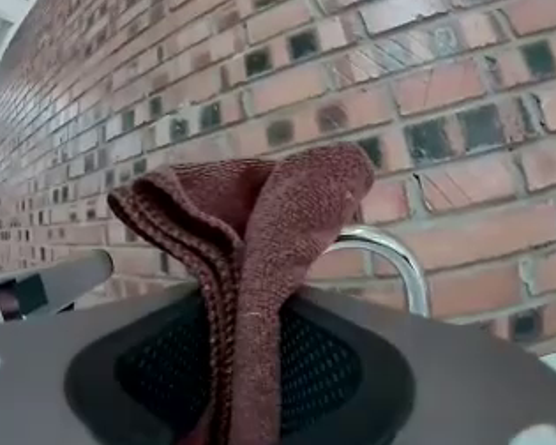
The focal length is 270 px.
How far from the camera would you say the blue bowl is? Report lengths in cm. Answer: The camera can't see the blue bowl from here.
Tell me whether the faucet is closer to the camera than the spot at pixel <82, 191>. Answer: yes
